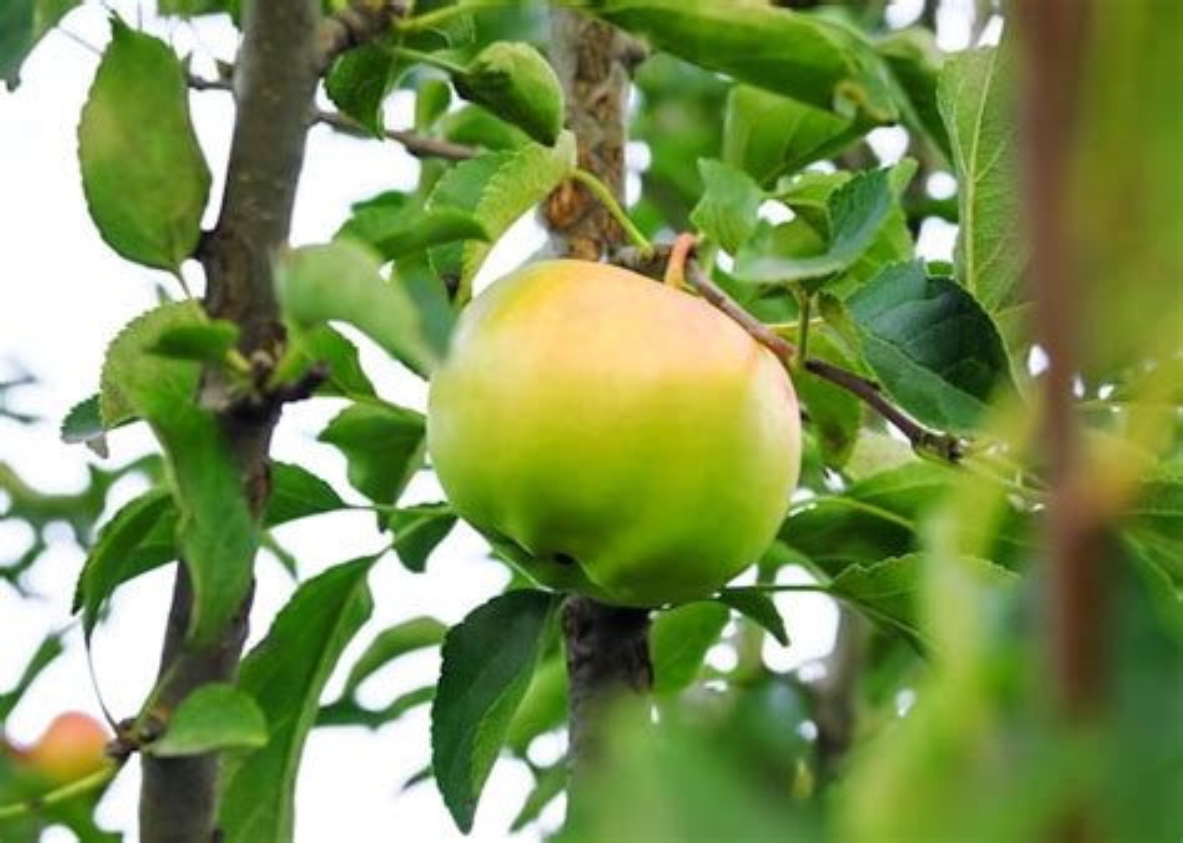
Input: Depth estimate for the thin branch near 829,372, please.
Output: ~29.9 inches
Input: I need the width of the ripe apple near 612,435.
Output: ~3.1 inches
Input: Depth of the ripe apple near 612,435 from the viewer?
Output: ~27.4 inches
